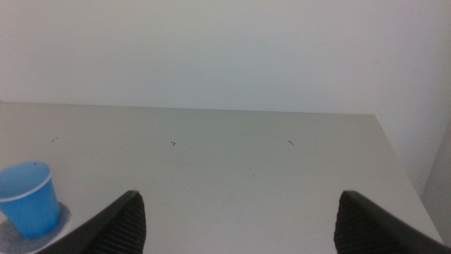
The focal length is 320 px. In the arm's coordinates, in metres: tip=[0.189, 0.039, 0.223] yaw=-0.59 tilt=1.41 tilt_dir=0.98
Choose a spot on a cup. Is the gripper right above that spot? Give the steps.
Cup: at (28, 199)
Going straight down, the gripper lands: below the image
Gap right in the image ≈ -0.233 m
Gap up in the image ≈ 0.185 m
Image right, in the arm's axes = (cos(yaw), sin(yaw)) = (cos(-0.59), sin(-0.59)) = (0.831, -0.556)
Image up, in the arm's axes = (-sin(yaw), cos(yaw)) = (0.556, 0.831)
Move = gap right × image right + gap up × image up = -0.233 × (0.831, -0.556) + 0.185 × (0.556, 0.831) = (-0.091, 0.283) m
New position = tip + move = (0.189, 0.039) + (-0.091, 0.283) = (0.098, 0.322) m
Length of the move = √((-0.091)² + 0.283²) = 0.297 m
Lined up (within 0.02 m)? 0.297 ≥ 0.02, so no
